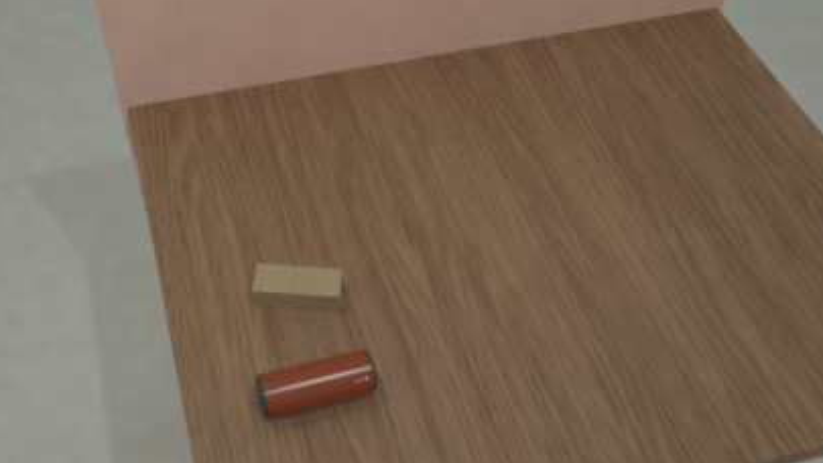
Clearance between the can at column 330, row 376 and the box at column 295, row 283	86 millimeters
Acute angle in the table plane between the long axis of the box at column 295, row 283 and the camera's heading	89°
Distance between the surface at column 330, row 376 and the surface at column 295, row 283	161 millimeters
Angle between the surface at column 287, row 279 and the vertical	90°
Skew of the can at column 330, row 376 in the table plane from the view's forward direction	67°
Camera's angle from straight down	42°
